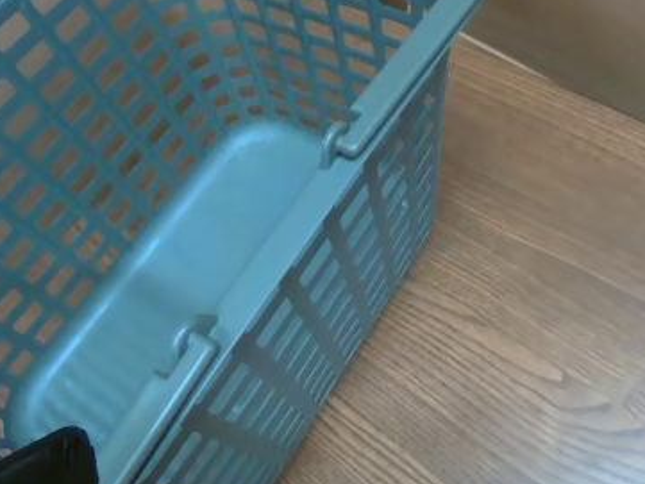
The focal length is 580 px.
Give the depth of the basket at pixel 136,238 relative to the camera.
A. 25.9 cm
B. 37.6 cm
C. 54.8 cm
C
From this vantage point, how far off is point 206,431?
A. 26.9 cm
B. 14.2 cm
A
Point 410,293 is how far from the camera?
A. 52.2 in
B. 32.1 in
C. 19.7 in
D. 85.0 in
C
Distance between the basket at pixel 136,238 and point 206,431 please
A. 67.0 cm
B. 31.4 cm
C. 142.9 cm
B
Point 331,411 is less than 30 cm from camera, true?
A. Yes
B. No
B
